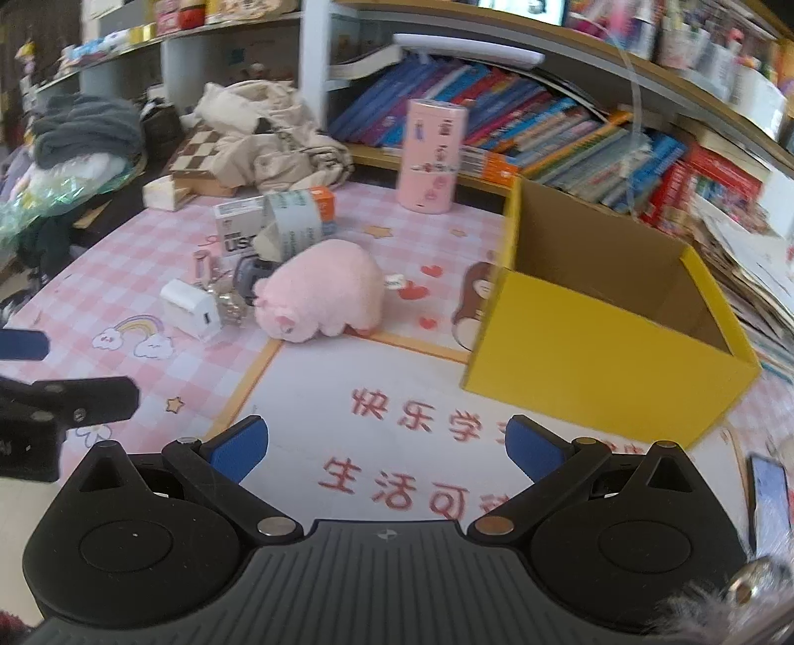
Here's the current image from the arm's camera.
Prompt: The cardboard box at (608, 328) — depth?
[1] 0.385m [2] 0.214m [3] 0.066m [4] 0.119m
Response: 2

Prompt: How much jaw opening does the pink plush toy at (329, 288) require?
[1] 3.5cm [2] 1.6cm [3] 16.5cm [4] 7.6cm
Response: 4

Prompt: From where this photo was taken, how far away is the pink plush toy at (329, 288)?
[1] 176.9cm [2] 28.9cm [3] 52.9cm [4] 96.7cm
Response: 2

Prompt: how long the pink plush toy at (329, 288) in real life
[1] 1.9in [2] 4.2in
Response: 2

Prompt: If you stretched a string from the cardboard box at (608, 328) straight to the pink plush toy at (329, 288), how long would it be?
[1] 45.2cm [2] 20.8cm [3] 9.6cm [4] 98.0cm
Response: 2

